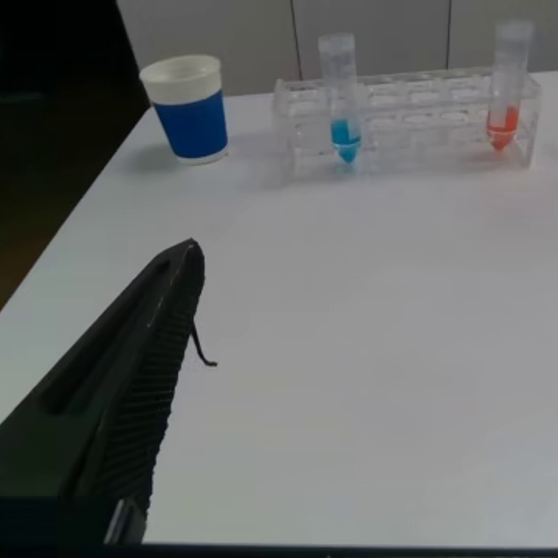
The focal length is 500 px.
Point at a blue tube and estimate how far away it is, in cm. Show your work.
Position in the image: (341, 106)
Endpoints: (335, 34), (348, 165)
Span in the image = sqrt((348 - 335)^2 + (165 - 34)^2) = 132 px
True span: about 11.4 cm
Depth = focal length * true span / span in the image = 500 * 11.4 / 132 = 43.2 cm
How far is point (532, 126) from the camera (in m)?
0.452
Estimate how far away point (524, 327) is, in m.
0.324
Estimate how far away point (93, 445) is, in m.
0.069
